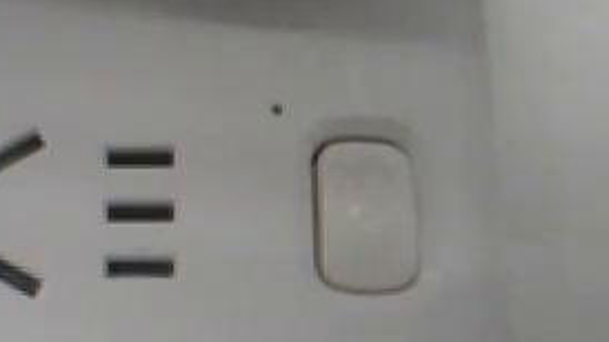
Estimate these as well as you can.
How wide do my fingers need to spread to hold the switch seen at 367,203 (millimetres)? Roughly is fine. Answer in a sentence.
The switch seen at 367,203 measures 10mm across.
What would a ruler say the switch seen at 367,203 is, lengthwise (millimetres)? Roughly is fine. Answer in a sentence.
The actual length of the switch seen at 367,203 is close to 16mm.
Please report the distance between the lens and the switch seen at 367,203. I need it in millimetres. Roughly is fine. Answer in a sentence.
The z-distance from the camera to the switch seen at 367,203 is 109mm.
